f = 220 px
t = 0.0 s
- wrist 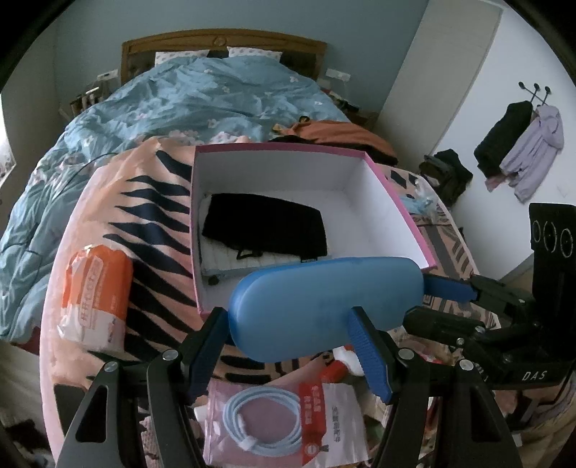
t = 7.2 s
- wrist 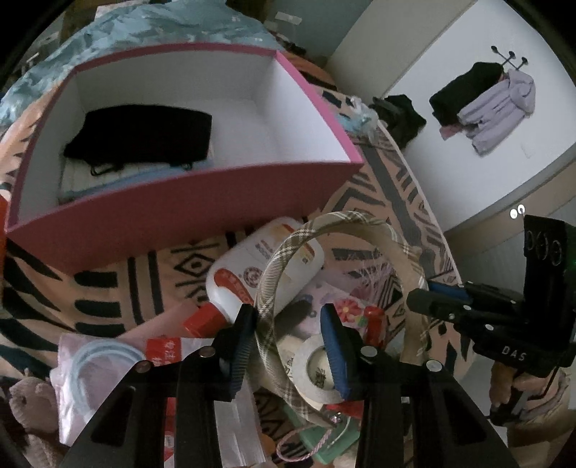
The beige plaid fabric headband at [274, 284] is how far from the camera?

5 inches

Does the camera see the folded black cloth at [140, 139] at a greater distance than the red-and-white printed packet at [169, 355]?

yes

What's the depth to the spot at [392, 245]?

6 inches

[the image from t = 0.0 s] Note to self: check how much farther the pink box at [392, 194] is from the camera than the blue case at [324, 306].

8 inches

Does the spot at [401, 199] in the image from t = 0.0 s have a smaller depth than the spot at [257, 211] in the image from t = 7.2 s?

no

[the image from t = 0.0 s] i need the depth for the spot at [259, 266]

11 inches

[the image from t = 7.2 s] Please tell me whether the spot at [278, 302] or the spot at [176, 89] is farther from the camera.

the spot at [176, 89]

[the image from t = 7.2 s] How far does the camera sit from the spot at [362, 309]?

8 inches

